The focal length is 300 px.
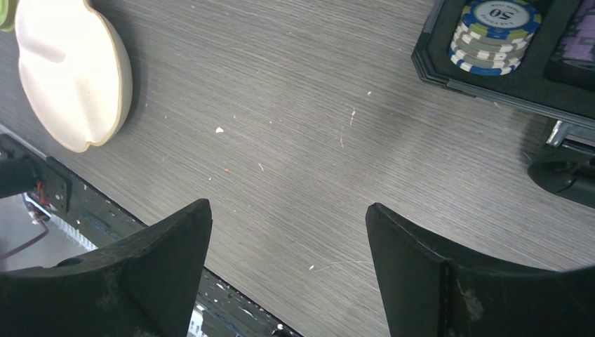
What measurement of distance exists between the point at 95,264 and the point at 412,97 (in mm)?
246

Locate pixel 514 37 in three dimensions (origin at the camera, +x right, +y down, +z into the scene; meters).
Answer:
(0.119, -0.073, 0.162)

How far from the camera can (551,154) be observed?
185 mm

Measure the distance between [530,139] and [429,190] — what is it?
0.082 m

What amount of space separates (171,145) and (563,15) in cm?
37.6

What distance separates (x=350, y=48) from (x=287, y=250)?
0.221 meters

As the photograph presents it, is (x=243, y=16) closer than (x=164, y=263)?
No

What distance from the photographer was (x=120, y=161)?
437mm

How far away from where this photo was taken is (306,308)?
35.7 centimetres

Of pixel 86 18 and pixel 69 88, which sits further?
pixel 69 88

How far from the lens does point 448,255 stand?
0.265ft

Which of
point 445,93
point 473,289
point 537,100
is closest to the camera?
point 473,289

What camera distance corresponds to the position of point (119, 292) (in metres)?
0.071

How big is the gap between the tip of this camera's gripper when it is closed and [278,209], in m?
0.191

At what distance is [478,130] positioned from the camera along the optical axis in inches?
9.32

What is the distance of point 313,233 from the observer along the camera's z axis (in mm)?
326

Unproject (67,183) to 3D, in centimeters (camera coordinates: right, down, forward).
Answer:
(-37.7, 1.9, 50.1)

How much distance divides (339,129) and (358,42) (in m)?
0.077

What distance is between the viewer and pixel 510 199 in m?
0.239

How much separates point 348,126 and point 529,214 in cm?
16.1

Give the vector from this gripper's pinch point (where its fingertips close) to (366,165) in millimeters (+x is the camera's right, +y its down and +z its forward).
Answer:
(71, -24, 133)

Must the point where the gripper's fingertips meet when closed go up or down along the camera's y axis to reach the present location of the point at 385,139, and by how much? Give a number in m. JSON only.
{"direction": "up", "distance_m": 0.047}

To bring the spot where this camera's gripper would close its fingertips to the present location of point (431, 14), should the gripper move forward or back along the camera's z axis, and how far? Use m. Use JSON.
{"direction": "forward", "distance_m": 0.033}

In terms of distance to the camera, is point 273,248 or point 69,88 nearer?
point 273,248

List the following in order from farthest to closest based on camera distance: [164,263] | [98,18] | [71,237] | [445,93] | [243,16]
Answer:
[71,237] > [98,18] > [243,16] > [445,93] > [164,263]

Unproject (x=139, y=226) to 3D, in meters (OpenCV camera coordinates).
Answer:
(-0.232, 0.082, 0.456)

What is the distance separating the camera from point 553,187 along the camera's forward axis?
207 millimetres
